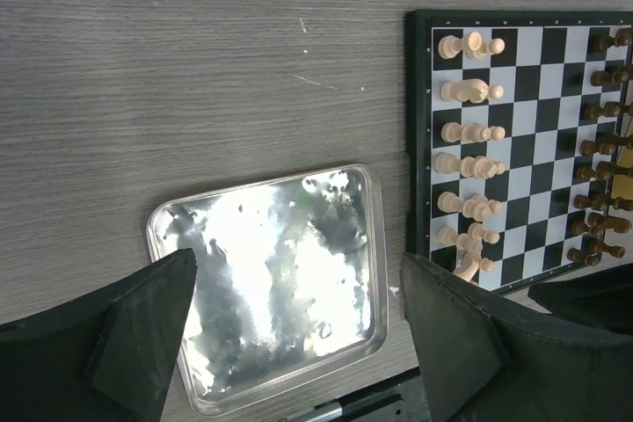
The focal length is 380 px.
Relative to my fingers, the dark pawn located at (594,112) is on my right.
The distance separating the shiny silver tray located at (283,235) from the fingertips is 15.6 centimeters.
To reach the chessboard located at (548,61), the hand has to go right.
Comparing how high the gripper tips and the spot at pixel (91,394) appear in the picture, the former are higher.
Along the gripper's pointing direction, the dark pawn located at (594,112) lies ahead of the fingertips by 24.0 centimeters.
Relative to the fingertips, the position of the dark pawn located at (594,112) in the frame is higher.
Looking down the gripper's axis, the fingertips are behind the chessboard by 25.3 centimeters.
